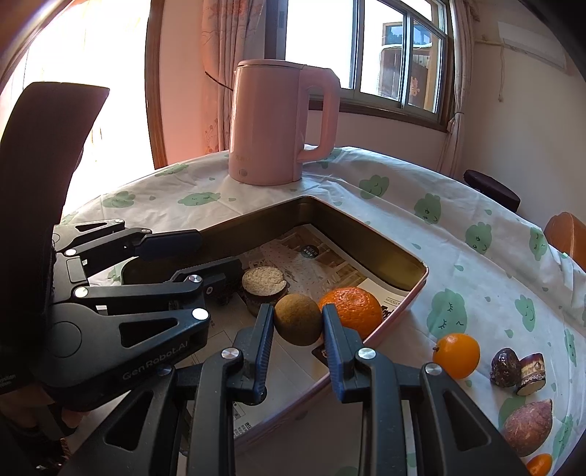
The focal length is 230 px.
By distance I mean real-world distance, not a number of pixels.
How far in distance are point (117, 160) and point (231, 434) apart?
1.166 metres

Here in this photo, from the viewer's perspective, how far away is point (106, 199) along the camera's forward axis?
0.275m

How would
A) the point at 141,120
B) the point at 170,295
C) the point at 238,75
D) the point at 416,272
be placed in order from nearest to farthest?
the point at 170,295, the point at 416,272, the point at 238,75, the point at 141,120

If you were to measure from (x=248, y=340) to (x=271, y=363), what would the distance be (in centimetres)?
6.5

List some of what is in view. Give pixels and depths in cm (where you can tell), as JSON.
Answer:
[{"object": "big orange", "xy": [351, 309], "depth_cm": 13.5}, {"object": "pink kettle", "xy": [278, 122], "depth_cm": 30.8}, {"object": "round brown fruit", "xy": [296, 318], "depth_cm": 10.9}, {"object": "gold metal tray", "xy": [370, 234], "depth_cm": 19.3}, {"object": "purple-brown fruit", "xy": [528, 427]}]

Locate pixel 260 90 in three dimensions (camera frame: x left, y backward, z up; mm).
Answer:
(53, -274, 245)

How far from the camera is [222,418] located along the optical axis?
47 mm

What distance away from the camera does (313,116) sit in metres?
1.058

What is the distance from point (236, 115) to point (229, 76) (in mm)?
621

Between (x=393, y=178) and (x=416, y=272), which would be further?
(x=393, y=178)

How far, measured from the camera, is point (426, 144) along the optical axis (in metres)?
1.576

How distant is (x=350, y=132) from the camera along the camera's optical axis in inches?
47.78

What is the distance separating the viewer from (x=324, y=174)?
0.392 meters

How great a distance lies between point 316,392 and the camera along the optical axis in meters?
0.091

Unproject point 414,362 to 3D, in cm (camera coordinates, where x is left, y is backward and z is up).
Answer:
(-8.9, -13.8, -8.3)

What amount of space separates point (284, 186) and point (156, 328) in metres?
0.326

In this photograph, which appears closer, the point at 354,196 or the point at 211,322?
the point at 211,322

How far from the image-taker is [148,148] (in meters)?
0.798
